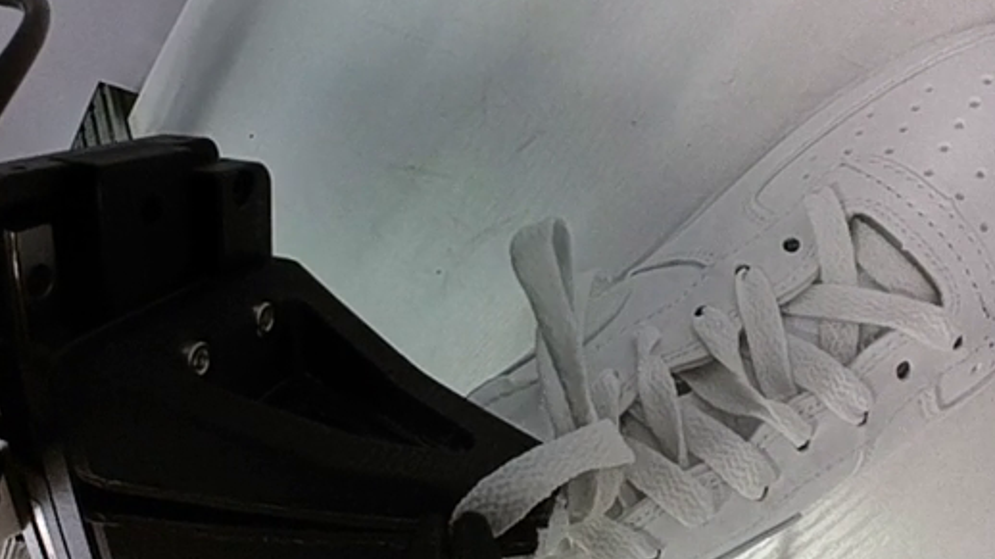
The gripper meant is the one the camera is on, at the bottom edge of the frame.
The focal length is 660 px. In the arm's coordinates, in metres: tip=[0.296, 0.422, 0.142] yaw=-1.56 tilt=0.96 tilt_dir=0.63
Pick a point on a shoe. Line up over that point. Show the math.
Shoe: at (876, 269)
Going straight down, the gripper lands at: (505, 523)
Error right in the image: about 0.057 m
Error up in the image: about 0.043 m
Image right, in the arm's axes = (cos(yaw), sin(yaw)) = (cos(-1.56), sin(-1.56)) = (0.011, -1.000)
Image up, in the arm's axes = (-sin(yaw), cos(yaw)) = (1.000, 0.011)
Move = error right * image right + error up * image up = 0.057 * (0.011, -1.000) + 0.043 * (1.000, 0.011) = (0.044, -0.057) m
New position = tip + move = (0.296, 0.422) + (0.044, -0.057) = (0.340, 0.365) m
Length of the move = sqrt(0.044^2 + (-0.057)^2) = 0.072 m
Lined up to begin with (within 0.02 m)? 0.072 >= 0.02, so no
